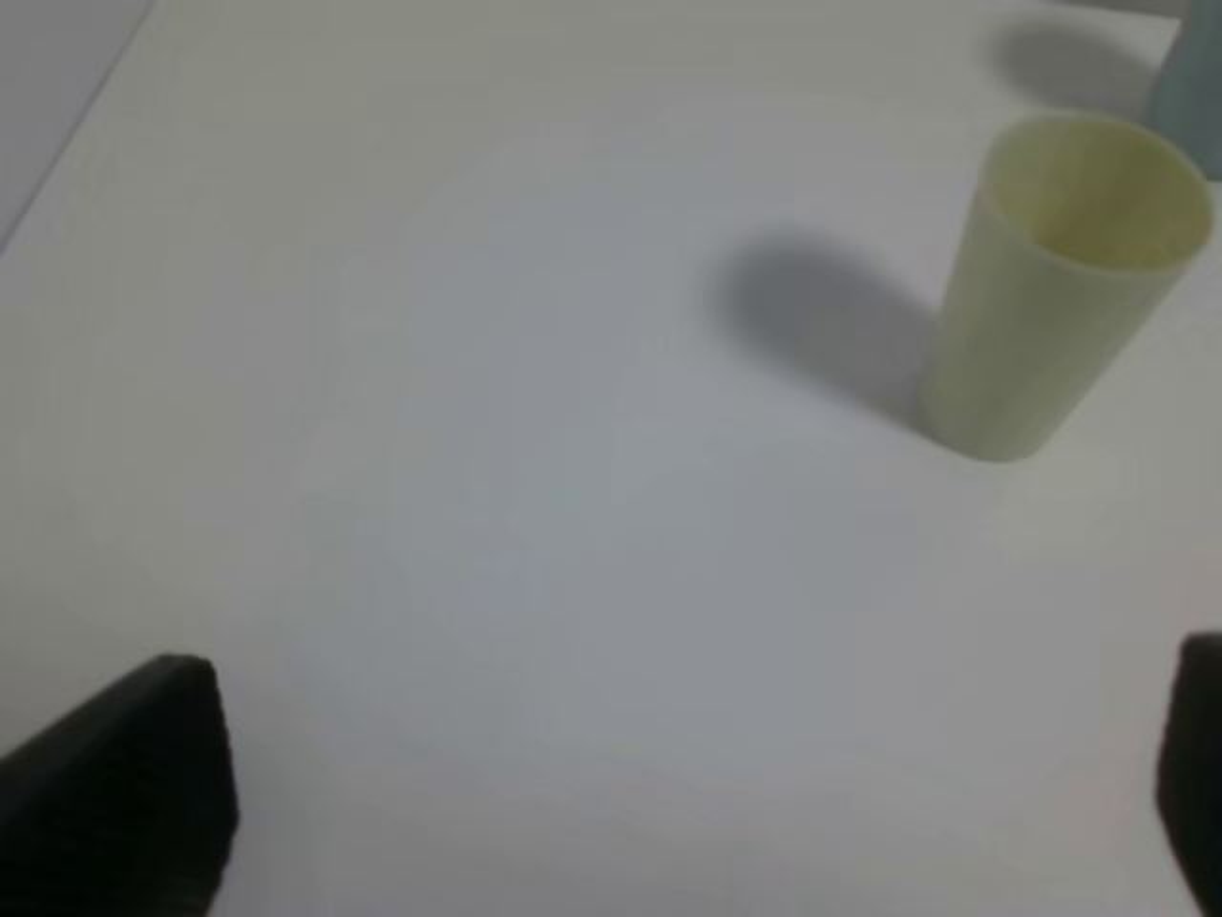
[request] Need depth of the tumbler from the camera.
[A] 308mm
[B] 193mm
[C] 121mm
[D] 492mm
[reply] A
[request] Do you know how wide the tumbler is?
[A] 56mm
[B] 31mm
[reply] A
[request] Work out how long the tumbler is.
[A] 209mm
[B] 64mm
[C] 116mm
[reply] C
